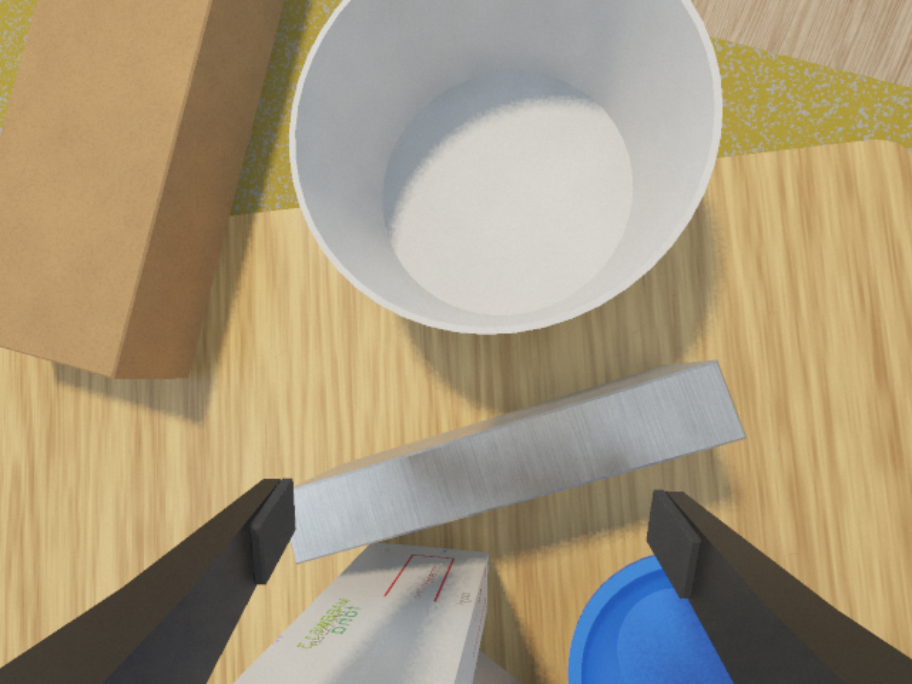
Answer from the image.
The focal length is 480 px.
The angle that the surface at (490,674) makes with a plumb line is 0°.
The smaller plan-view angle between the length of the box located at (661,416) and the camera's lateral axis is 18°.
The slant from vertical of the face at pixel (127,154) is 90°.
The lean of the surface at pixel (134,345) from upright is 0°.
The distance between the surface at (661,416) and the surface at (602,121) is 128 mm.
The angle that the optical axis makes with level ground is 80°.
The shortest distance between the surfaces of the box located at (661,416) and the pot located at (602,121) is 24 mm.
